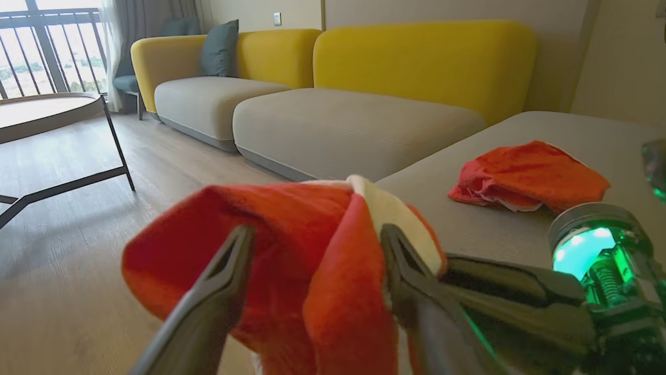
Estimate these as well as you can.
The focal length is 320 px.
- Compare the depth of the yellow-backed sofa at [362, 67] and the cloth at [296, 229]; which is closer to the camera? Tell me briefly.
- I'd say the cloth.
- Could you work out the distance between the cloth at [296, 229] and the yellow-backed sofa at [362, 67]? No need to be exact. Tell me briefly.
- Approximately 1.7 meters.
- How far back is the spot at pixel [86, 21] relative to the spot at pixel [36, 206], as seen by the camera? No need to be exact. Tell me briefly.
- by 1.4 meters
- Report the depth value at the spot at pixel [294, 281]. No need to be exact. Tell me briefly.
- It's about 0.1 meters away.
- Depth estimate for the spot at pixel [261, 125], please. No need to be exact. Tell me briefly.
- The spot at pixel [261, 125] sits about 1.5 meters away.
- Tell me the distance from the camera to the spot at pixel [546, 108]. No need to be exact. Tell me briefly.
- Around 1.4 meters.
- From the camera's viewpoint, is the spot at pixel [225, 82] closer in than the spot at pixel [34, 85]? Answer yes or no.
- yes
